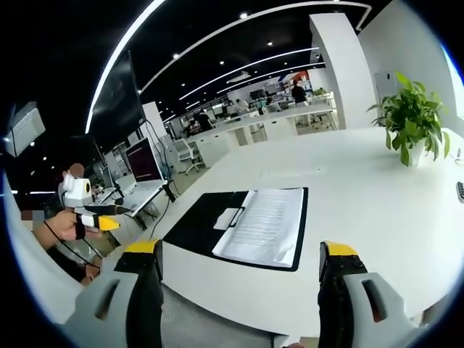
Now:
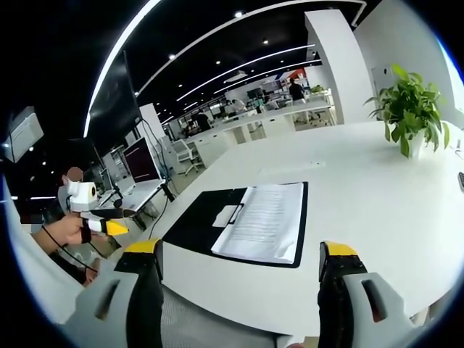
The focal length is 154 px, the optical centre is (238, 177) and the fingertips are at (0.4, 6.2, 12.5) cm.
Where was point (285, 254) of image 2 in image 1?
[284, 258]
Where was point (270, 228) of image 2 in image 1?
[270, 232]
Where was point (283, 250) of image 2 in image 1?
[282, 254]
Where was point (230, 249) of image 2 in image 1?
[230, 252]
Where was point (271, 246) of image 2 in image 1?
[271, 250]
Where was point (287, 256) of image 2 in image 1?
[286, 260]
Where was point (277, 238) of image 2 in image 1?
[276, 243]
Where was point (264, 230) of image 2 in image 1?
[264, 234]
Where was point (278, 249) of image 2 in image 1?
[277, 253]
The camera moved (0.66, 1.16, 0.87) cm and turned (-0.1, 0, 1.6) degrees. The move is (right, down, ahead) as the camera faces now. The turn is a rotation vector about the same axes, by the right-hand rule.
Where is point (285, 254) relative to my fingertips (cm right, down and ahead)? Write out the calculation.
Match in image 1: (284, 258)
Lens distortion: too large to triangulate
Depth by eye ≈ 28.4 cm
Right of the camera ≈ 10.0 cm
Down from the camera ≈ 16.2 cm
From the fingertips = (right, down, depth) − fingertips = (10.0, 16.2, 28.4) − (0.4, 6.2, 12.5) = (9.6, 10.0, 15.9) cm
Between the fingers? no
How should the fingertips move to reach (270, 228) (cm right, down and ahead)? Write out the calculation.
Match in image 1: (270, 232)
Lens distortion: small
With the camera's turn undone = (270, 232) rotated by (0.1, 0, -1.6) degrees = (271, 231)
Shift in y = 231 − 228 = 3 px, too small to triangulate
Depth by eye ≈ 37.1 cm
Right of the camera ≈ 8.3 cm
Down from the camera ≈ 13.2 cm
From the fingertips = (right, down, depth) − fingertips = (8.3, 13.2, 37.1) − (0.4, 6.2, 12.5) = (7.9, 7.0, 24.6) cm
Between the fingers? no
